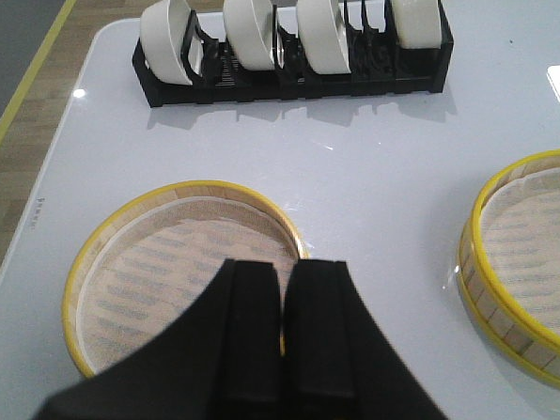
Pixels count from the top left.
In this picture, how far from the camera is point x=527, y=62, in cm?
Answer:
62.8cm or so.
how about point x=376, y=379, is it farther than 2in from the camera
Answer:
yes
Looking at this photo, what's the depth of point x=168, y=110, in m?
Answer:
Around 0.637m.
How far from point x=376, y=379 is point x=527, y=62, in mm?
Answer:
They're about 680mm apart.
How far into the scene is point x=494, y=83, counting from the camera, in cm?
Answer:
Close to 61.0cm.
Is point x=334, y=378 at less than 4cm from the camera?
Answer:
no
